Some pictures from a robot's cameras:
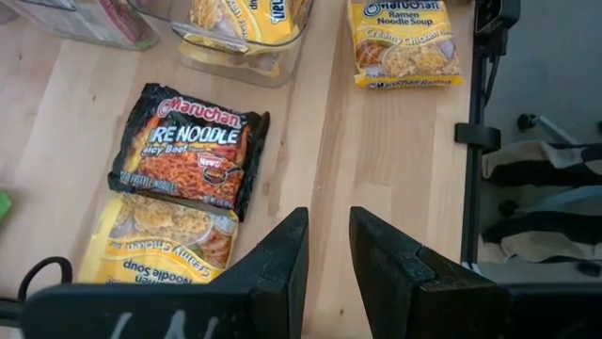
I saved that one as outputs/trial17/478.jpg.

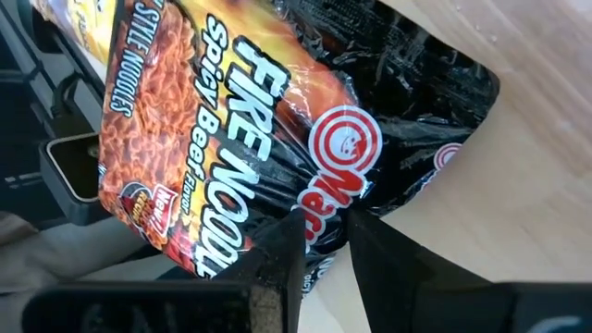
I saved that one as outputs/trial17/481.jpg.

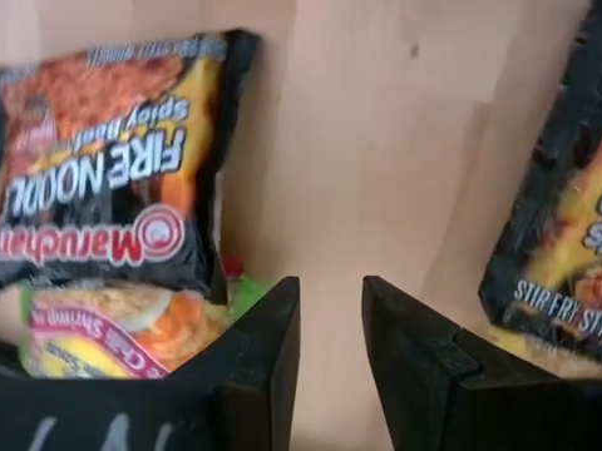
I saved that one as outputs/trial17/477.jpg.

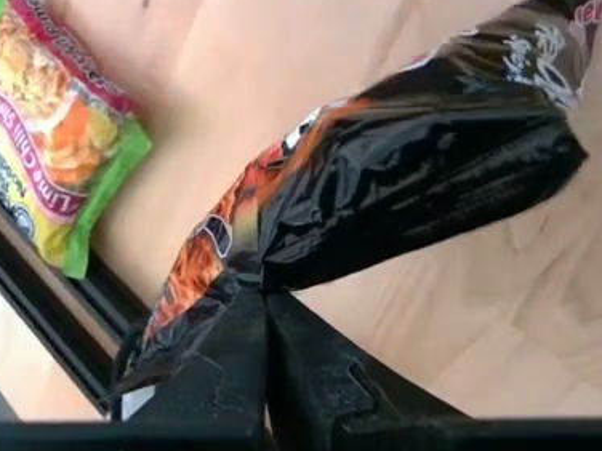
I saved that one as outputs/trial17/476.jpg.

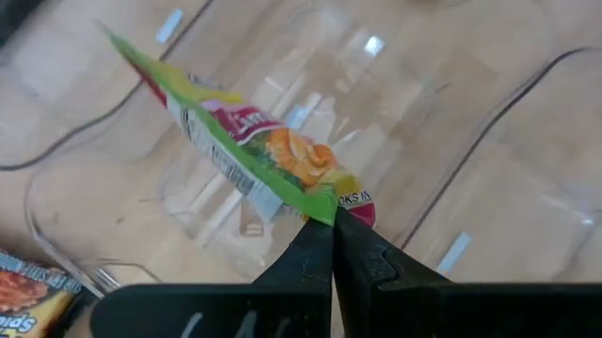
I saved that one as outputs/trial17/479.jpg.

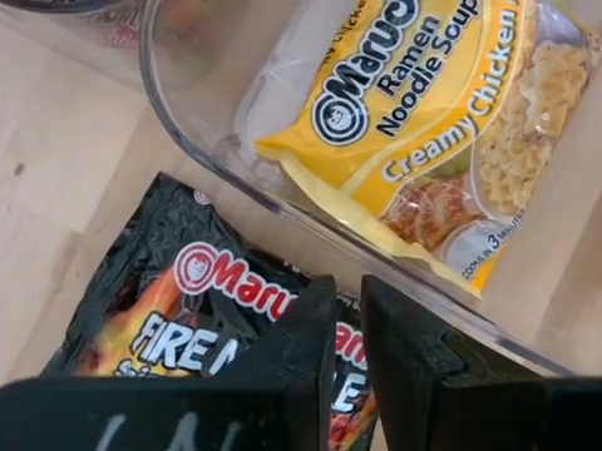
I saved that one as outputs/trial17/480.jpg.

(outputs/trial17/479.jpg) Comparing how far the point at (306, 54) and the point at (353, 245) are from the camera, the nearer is the point at (353, 245).
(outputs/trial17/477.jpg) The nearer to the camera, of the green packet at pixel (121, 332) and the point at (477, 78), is the point at (477, 78).
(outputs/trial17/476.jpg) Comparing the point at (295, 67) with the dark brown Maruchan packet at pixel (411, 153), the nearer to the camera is the dark brown Maruchan packet at pixel (411, 153).
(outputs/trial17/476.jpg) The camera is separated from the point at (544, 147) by 103 mm.
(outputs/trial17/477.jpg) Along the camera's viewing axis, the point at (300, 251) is 208 mm out.
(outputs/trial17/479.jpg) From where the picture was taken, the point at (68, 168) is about 247 mm away.
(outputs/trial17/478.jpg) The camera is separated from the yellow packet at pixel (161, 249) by 299 mm.
